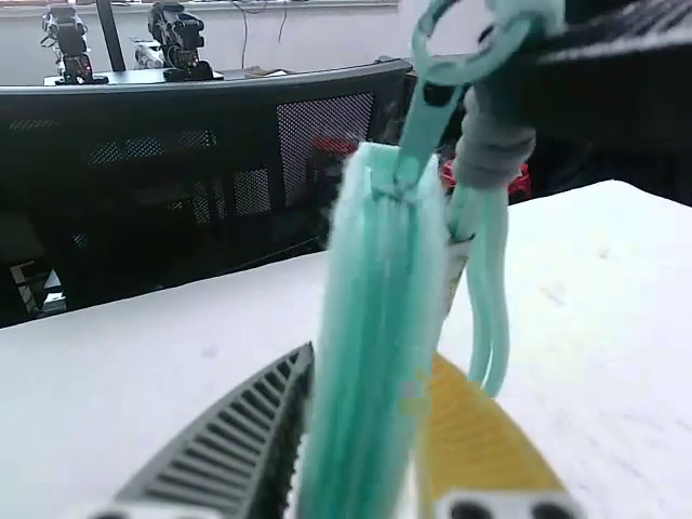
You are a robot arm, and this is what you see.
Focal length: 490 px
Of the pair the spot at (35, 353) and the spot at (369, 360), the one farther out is the spot at (35, 353).
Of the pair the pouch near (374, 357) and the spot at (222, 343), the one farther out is the spot at (222, 343).
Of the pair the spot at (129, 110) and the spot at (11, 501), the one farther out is the spot at (129, 110).
